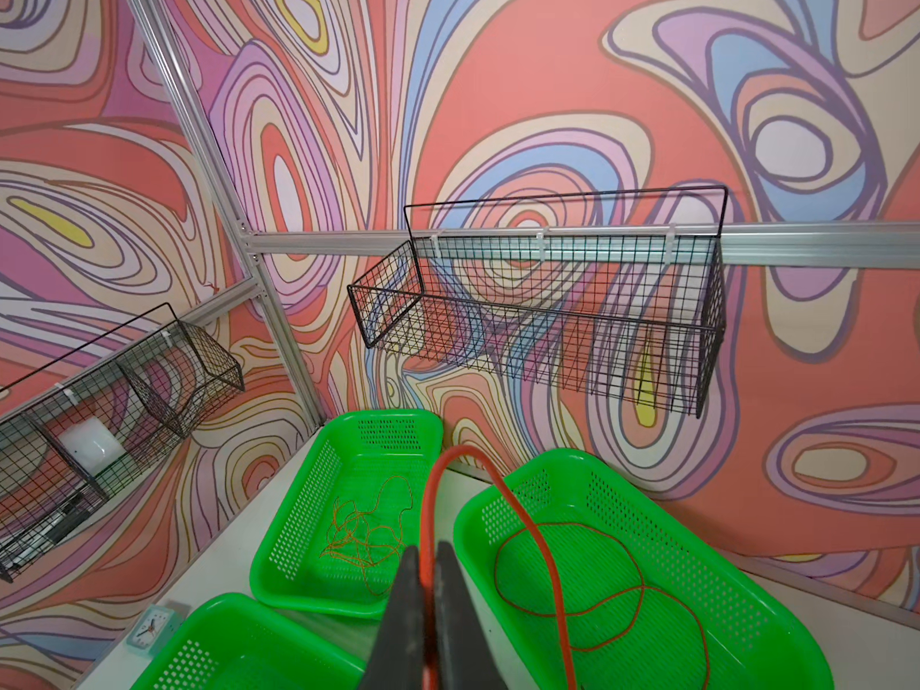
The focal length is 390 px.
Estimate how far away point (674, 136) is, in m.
0.392
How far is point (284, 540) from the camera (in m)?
0.656
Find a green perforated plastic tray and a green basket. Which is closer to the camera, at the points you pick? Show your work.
Green perforated plastic tray: at (235, 648), depth ≈ 57.5 cm
Green basket: at (370, 449), depth ≈ 85.9 cm
Comparison: 57.5 < 85.9
Closer to the camera: green perforated plastic tray
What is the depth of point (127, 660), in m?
0.618
